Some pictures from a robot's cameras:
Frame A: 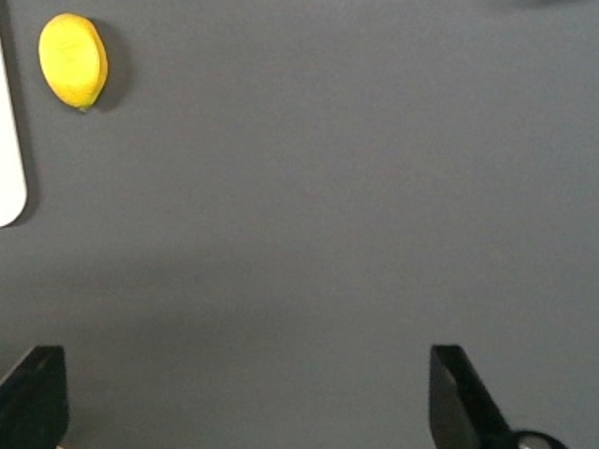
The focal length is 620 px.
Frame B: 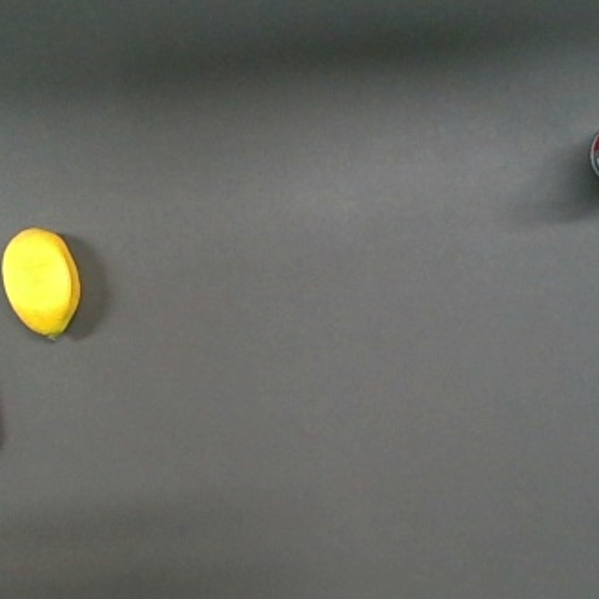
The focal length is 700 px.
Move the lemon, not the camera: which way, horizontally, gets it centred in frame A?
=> right
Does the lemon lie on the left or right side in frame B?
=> left
